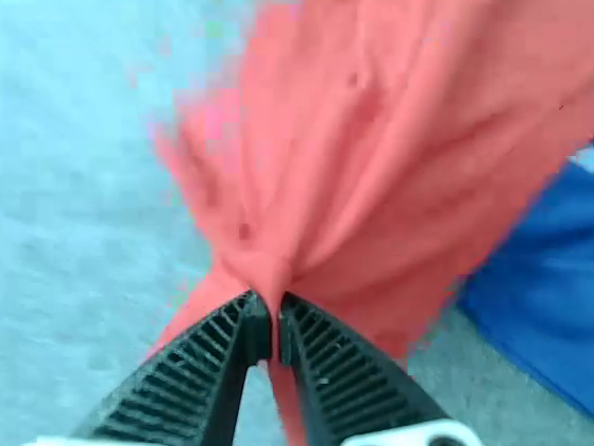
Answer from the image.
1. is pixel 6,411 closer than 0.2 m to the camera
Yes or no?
No
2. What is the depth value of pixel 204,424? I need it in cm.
8.3 cm
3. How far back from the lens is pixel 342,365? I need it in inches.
3.8 in
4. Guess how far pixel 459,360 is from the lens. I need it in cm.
29.0 cm
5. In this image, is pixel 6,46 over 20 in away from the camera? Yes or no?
No
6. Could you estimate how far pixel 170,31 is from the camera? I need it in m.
0.346 m
